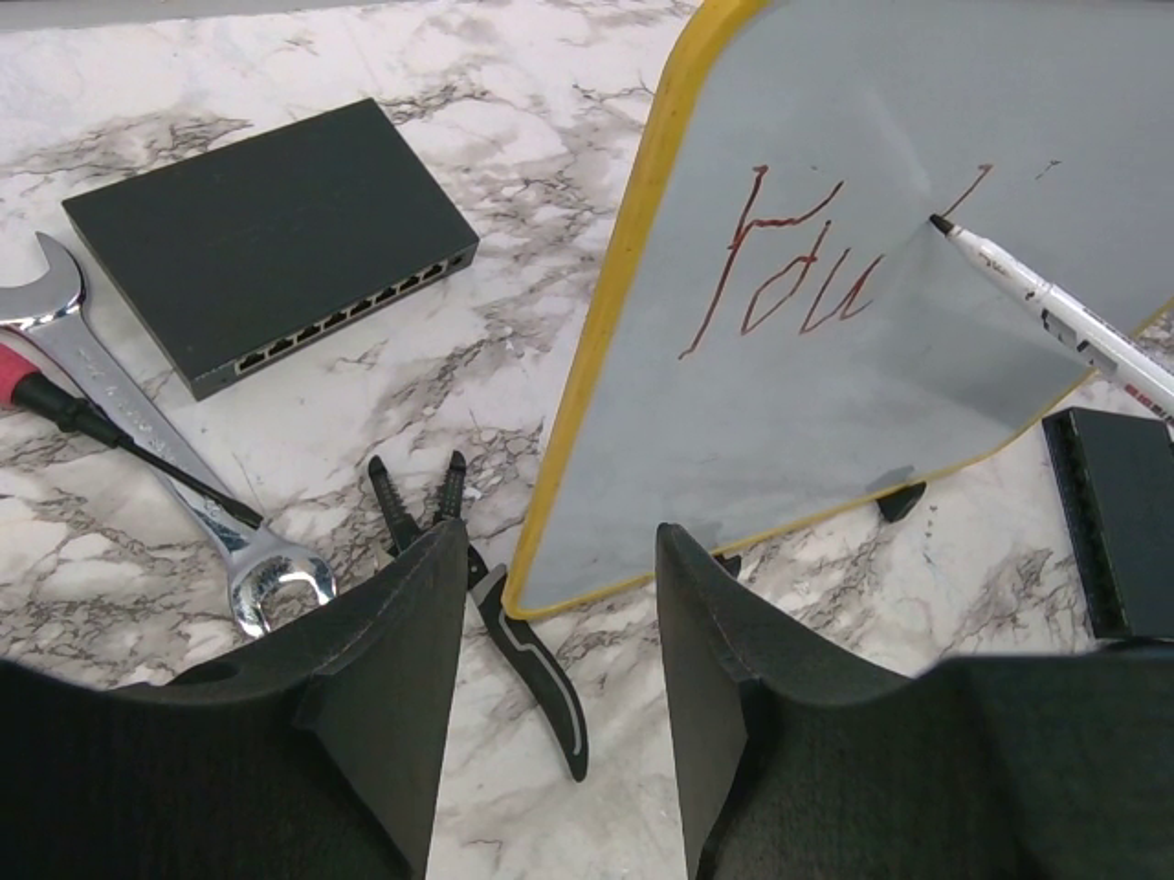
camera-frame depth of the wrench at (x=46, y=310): 310 mm.
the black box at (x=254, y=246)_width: 104 mm.
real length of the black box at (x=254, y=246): 156 mm.
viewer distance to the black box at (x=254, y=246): 336 mm.
